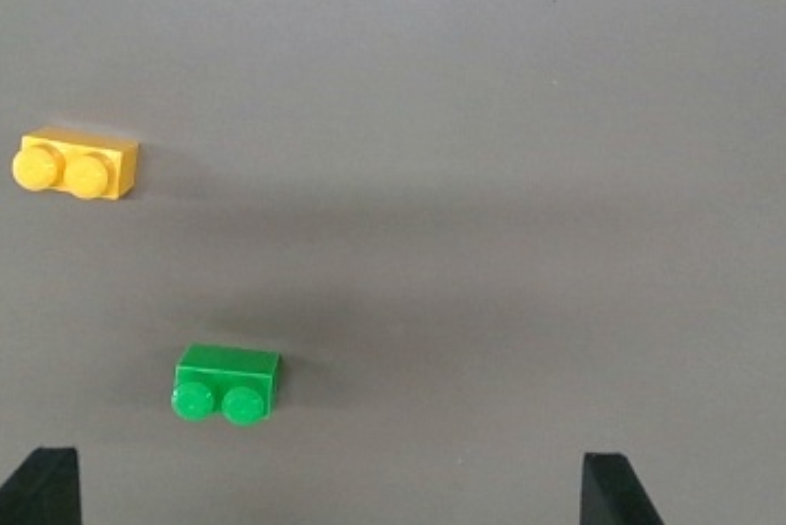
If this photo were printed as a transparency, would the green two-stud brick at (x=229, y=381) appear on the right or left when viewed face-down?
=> Right.
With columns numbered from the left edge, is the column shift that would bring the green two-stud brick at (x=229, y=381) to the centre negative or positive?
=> Positive.
